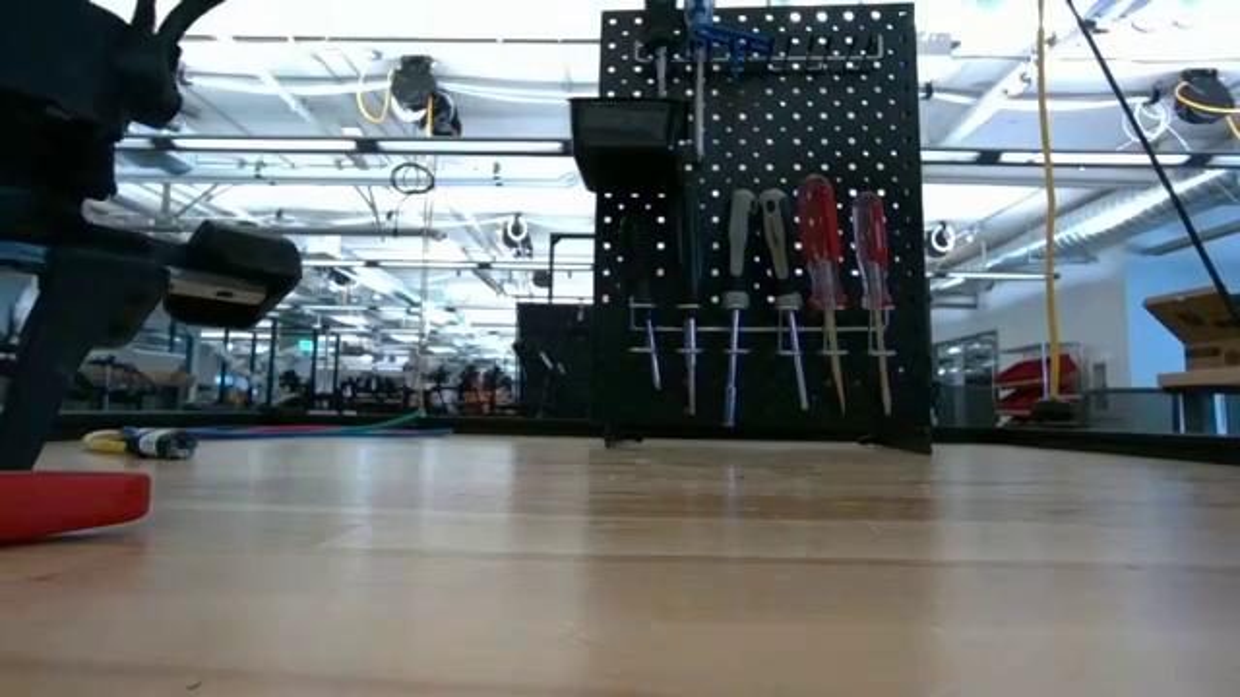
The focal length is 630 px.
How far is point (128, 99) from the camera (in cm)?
18.1
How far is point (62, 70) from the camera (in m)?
0.162
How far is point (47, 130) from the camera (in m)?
0.178
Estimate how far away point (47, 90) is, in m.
0.159
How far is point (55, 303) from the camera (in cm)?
19.1
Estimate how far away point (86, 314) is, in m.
0.198
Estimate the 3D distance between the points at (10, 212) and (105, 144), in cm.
4.1
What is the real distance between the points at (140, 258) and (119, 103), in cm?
7.3
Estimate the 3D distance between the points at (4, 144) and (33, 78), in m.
0.050
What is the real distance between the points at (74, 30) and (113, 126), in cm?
2.4
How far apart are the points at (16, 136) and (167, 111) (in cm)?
4.2
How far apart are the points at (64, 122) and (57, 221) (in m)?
0.044
